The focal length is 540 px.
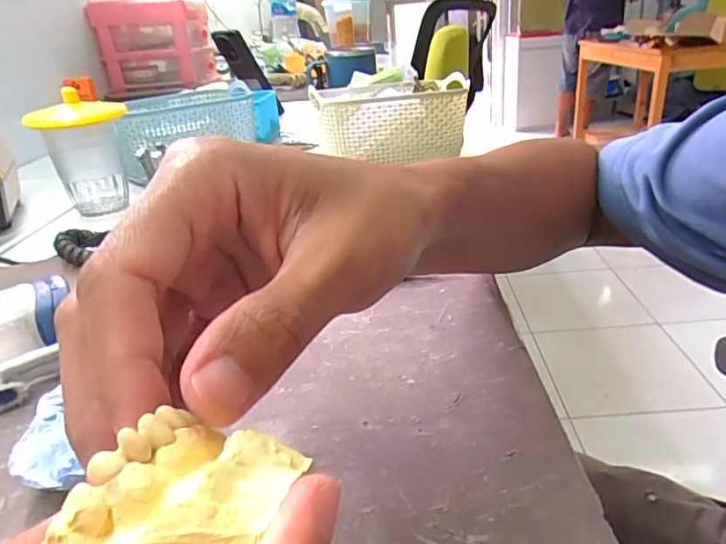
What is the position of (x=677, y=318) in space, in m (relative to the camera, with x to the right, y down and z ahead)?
(0.975, 0.145, 1.613)

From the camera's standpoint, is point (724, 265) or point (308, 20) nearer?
point (724, 265)

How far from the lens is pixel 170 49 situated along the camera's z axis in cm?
103.3

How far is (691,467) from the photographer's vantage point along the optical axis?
1.207 metres

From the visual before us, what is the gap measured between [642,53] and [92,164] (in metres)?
2.623

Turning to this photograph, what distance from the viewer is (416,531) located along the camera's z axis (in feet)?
0.597

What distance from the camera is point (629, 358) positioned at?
1507 millimetres

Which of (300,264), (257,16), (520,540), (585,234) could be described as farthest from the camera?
(257,16)

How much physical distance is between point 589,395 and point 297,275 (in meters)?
1.418

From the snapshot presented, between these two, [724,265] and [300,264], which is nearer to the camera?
[300,264]

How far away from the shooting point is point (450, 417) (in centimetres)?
23.1

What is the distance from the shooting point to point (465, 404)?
9.34 inches

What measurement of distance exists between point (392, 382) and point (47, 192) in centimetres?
68.8

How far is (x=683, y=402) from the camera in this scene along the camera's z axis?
1.305m

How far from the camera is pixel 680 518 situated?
1.527 feet

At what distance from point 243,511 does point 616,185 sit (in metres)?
0.310

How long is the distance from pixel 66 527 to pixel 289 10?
1.923m

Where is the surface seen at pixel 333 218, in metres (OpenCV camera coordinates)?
(-0.009, -0.016, 0.157)

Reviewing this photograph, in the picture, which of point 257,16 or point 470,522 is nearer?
point 470,522

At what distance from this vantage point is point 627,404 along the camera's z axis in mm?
1334

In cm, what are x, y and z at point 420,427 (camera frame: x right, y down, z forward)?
(2.5, 6.7, 22.7)

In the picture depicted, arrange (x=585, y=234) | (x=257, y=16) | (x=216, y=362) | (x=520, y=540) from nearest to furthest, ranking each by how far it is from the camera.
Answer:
1. (x=216, y=362)
2. (x=520, y=540)
3. (x=585, y=234)
4. (x=257, y=16)

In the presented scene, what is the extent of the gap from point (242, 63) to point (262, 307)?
3.066 ft
